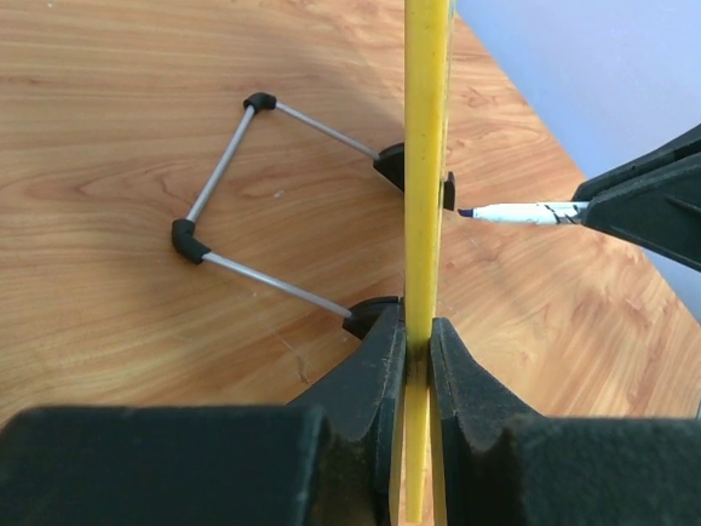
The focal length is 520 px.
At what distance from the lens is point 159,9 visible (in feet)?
1.219

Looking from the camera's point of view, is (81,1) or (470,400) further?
(81,1)

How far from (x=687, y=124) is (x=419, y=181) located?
0.740 metres

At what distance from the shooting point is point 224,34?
399 mm

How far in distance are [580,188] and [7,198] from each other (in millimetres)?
250

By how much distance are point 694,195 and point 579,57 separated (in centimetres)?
62.2

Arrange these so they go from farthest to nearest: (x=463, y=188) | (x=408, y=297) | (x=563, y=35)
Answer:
(x=563, y=35), (x=463, y=188), (x=408, y=297)

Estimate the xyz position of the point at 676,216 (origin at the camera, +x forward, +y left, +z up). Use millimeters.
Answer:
(205, -139, 20)

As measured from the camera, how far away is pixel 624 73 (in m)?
0.690

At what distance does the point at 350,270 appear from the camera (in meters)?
0.334

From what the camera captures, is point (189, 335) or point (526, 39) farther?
point (526, 39)

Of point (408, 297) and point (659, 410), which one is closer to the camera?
point (408, 297)

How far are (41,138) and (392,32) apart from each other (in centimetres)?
42.2

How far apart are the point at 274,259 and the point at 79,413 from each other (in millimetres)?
270

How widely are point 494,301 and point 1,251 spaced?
12.24 inches

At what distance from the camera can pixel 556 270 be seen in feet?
1.619

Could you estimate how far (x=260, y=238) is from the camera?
12.17 inches

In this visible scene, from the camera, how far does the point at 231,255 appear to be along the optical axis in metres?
0.291

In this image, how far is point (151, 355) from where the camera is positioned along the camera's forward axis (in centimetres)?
23.8

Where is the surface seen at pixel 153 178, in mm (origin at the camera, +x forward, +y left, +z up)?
(291, 103, 44)

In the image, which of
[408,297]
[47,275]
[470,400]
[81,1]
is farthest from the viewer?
[81,1]

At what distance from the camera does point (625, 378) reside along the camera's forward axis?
45.4 cm

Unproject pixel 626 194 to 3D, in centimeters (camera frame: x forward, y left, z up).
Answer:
(20.5, -11.6, 2.9)
